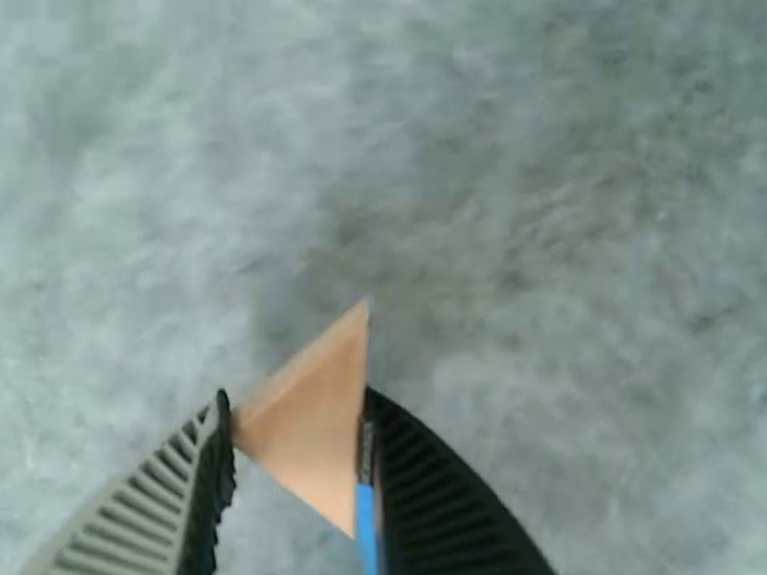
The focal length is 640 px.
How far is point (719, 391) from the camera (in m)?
0.14
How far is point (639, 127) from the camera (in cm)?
11.9
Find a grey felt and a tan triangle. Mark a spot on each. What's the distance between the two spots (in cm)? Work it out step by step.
Grey felt: pixel (131, 197), depth ~ 12.8 cm
Tan triangle: pixel (297, 428), depth ~ 12.1 cm
Gap in the image plane ~ 5.6 cm
Depth gap = 12.8 - 12.1 = 0.7 cm
Straight-line distance = sqrt(gap in the image plane**2 + depth gap**2) = sqrt(5.6**2 + 0.7**2) = 5.6 cm
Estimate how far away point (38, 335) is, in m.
0.14
